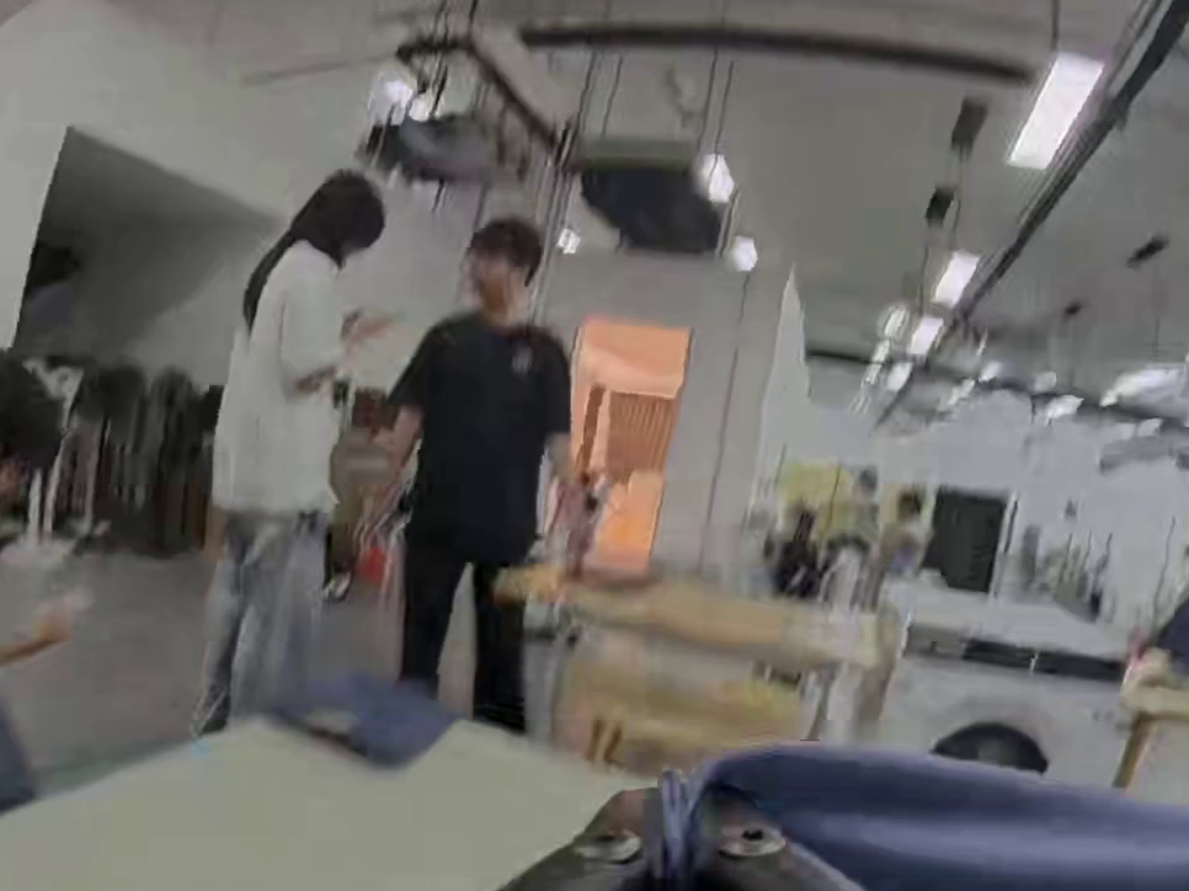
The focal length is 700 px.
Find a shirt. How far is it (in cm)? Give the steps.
Pixel: (494, 388)
Endpoints: (439, 541), (509, 328)
Apparent span = √((509 - 439)² + (541 - 328)²) = 224 px
Physical span ≈ 71.2 cm
Distance from the camera = focal length · physical span / apparent span = 700 · 71.2 / 224 = 222.5 cm
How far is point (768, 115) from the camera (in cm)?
745.0
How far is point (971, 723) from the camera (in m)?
1.493
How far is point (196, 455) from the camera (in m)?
4.016
